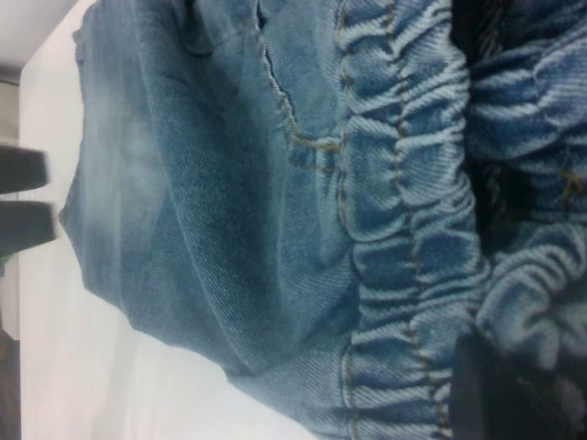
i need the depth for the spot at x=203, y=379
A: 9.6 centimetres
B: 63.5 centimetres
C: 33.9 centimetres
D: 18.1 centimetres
C
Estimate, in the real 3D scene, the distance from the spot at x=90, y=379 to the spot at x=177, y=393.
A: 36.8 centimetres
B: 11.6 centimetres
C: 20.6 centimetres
C
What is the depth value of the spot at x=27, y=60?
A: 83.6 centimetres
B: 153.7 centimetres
A
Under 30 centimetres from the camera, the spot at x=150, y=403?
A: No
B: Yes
A
